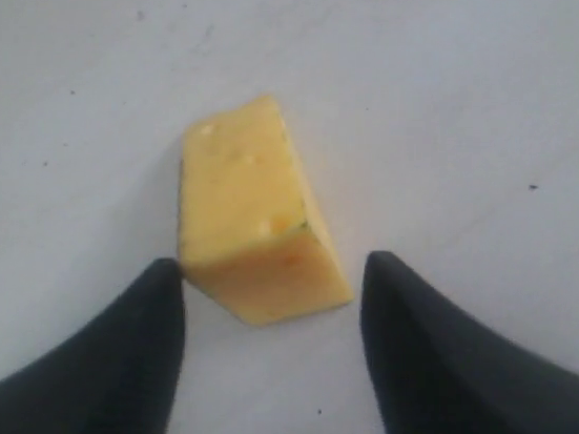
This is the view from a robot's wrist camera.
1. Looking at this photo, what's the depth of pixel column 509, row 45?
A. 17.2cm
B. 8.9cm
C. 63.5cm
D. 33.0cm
A. 17.2cm
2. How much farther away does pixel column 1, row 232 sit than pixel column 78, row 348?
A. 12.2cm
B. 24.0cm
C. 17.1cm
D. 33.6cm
A. 12.2cm
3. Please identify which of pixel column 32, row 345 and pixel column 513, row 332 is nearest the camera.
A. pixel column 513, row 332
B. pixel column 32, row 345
A. pixel column 513, row 332
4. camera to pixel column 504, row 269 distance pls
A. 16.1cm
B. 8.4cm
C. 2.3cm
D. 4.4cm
A. 16.1cm
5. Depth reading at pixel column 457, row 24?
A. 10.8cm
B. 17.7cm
B. 17.7cm
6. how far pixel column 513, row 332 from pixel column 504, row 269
1.8cm.
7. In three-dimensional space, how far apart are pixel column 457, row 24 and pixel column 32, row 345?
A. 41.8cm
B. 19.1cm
B. 19.1cm
